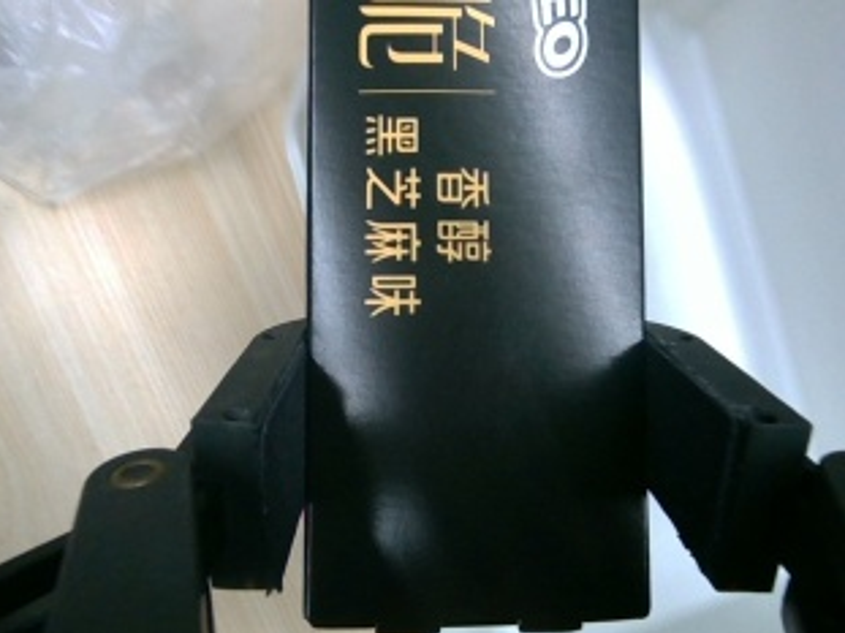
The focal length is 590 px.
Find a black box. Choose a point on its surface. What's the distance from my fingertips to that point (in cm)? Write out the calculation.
Where the fingertips would meet: at (466, 360), depth ≈ 11.2 cm
Black box: at (474, 517), depth ≈ 8.2 cm
Forward = object depth − fingertip depth = 8.2 − 11.2 = -3.0 cm
Right of the fingertips ≈ -0.1 cm
Down from the fingertips ≈ 2.0 cm
Straight-line distance = √(forward² + right² + down²) = √((-3.0)² + (-0.1)² + 2.0²) = 3.6 cm
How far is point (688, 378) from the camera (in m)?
0.075
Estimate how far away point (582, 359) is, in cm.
8.4
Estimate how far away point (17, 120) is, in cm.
24.2
